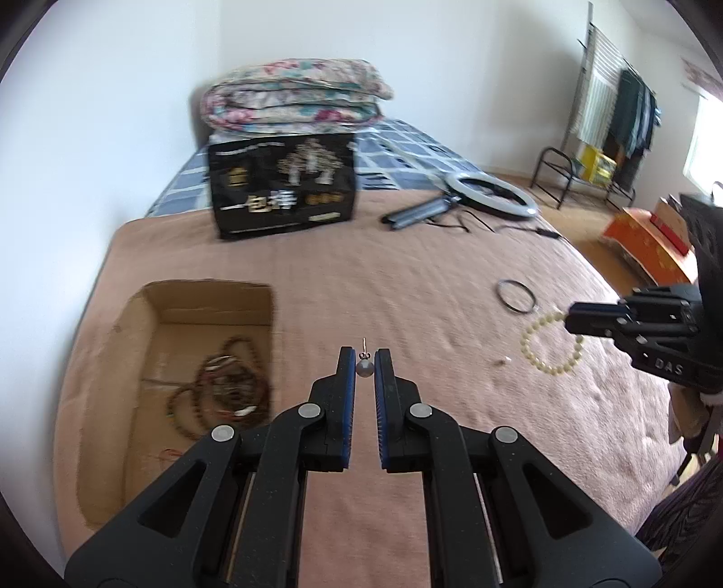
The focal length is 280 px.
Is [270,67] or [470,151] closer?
[270,67]

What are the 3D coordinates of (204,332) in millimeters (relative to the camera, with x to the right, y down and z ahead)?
(-173, 51, 269)

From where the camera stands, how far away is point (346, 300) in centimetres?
33.5

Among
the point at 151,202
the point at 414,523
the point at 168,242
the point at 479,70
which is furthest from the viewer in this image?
the point at 479,70

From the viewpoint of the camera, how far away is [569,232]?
1298 mm

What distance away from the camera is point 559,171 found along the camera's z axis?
1.43 m

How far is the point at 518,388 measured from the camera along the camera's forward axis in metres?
0.26

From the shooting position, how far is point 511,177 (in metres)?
1.82

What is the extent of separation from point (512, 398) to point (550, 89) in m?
2.32

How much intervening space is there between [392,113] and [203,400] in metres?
1.65

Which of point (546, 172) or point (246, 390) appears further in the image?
point (546, 172)

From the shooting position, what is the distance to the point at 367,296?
34.2 centimetres

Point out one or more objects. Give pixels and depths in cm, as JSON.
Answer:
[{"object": "cardboard box", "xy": [149, 317], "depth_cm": 24.5}, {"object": "pearl earring", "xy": [364, 367], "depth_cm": 12.0}]

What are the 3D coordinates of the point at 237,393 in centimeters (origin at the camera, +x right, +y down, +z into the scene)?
(-11.4, 9.8, 22.4)

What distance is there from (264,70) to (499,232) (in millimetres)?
921

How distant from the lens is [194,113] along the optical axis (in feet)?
2.48

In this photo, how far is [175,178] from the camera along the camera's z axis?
637mm

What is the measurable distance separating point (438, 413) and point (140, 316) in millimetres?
305
